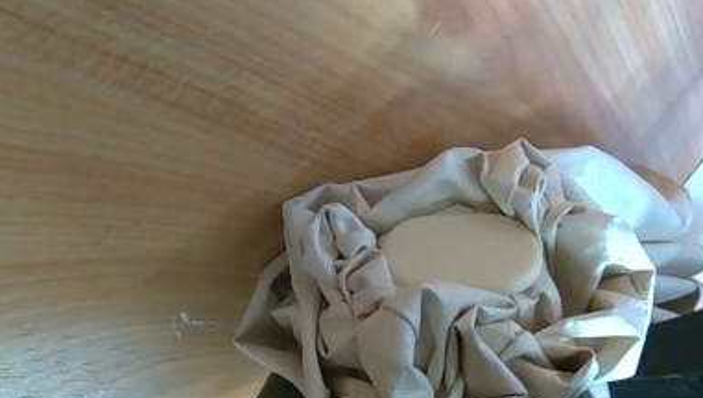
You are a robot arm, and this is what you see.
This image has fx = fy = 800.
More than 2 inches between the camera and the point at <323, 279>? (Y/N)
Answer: Y
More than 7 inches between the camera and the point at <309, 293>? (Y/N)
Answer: N
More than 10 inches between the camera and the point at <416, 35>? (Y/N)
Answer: N
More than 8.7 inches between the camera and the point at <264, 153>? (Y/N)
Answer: N
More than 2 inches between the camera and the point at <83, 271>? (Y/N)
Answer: Y
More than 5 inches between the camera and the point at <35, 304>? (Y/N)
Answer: N
